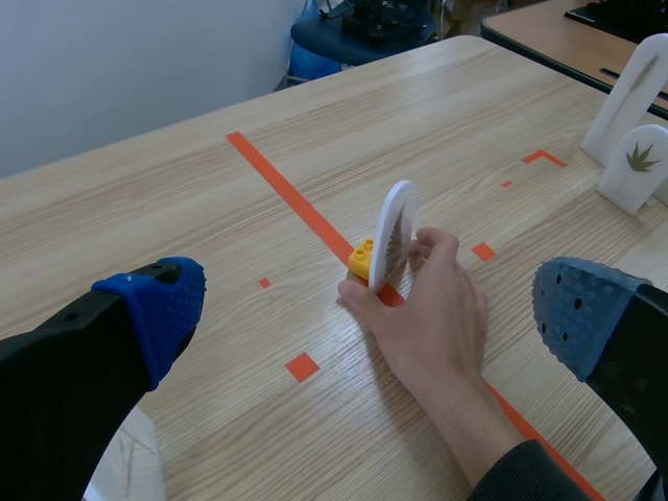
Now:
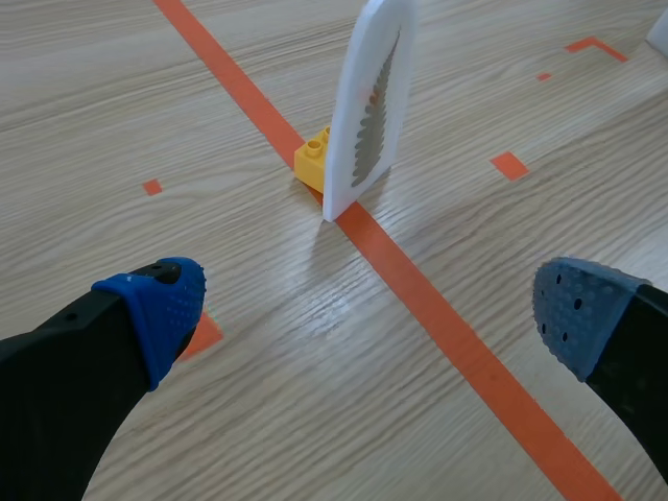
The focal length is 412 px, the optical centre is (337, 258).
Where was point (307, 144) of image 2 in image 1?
[355, 251]
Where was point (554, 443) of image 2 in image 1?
[513, 419]
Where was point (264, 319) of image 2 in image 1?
[341, 357]
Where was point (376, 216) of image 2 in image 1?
[400, 291]
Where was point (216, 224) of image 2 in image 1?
[306, 303]
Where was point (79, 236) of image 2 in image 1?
[230, 314]
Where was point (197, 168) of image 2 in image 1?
[289, 268]
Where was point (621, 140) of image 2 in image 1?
[560, 226]
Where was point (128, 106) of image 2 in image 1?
[241, 231]
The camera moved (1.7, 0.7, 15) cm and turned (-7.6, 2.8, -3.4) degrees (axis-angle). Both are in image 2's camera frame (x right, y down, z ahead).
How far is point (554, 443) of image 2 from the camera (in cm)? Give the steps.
Match in image 1: (513, 419)
Lens distortion: small
Corrected for the turn = (513, 419) rotated by (7.6, -2.8, 3.4) degrees = (475, 365)
Disparity in x = 475 - 554 = -79 px
Pixels from centre = 475 - 337 = 138 px
Depth = (focal length * move right - pixels from centre * move ahead) / disparity = (412 * 1.7 - 138 * 15) / (-79) = (700.4 - 2070) / (-79) = -1369.6 / (-79) = 17.3 cm
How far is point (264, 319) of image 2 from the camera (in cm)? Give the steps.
Match in image 1: (341, 357)
Lens distortion: small
Corrected for the turn = (341, 357) rotated by (7.6, -2.8, 3.4) degrees = (317, 300)
Disparity in x = 317 - 264 = 53 px
Pixels from centre = 317 - 337 = -20 px
Depth = (focal length * move right - pixels from centre * move ahead) / disparity = (412 * 1.7 - (-20) * 15) / 53 = (700.4 - (-300)) / 53 = 1000.4 / 53 = 18.9 cm
